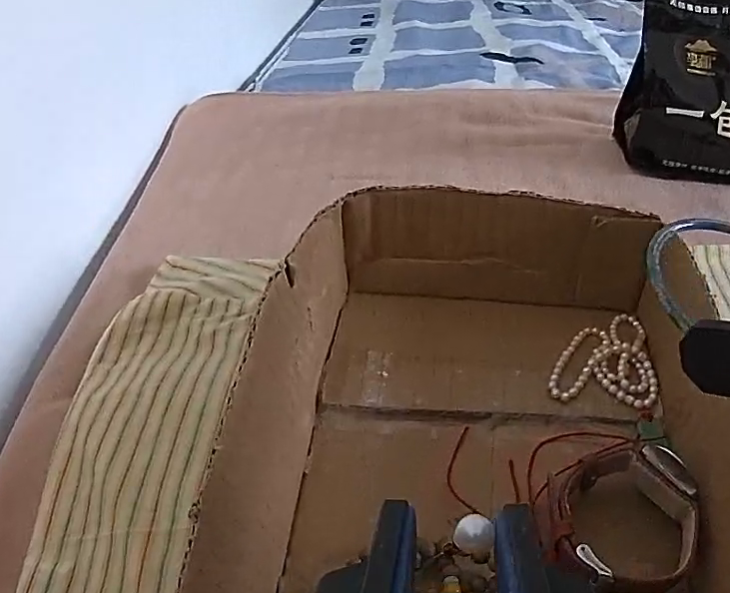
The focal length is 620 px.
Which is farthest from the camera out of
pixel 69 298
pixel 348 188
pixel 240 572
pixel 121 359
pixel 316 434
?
pixel 348 188

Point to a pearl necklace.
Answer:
[601, 364]

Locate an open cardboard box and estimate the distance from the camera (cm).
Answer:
[269,374], 23.2 cm

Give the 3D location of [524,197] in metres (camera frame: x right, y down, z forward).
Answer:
(0.074, -0.048, 0.283)

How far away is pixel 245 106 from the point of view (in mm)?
556

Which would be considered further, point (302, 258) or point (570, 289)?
point (570, 289)

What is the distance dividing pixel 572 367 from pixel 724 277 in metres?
0.141

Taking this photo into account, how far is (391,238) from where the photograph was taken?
30.9 centimetres

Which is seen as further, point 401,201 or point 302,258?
point 401,201

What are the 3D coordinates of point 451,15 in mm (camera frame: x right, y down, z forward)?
(123, -445, 893)

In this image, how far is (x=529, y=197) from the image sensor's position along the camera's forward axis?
28.3 centimetres

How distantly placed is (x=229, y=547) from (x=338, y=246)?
165 millimetres

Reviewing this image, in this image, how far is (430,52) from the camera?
736 millimetres

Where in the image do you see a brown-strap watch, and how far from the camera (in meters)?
[632,525], 0.207 meters

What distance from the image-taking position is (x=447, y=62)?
0.686m

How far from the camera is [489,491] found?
0.757 feet

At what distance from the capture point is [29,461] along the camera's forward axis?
0.269 meters

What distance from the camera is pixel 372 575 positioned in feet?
0.282

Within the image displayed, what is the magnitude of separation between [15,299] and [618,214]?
1.112 ft

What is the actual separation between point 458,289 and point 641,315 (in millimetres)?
96

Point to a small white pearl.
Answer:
[474,532]
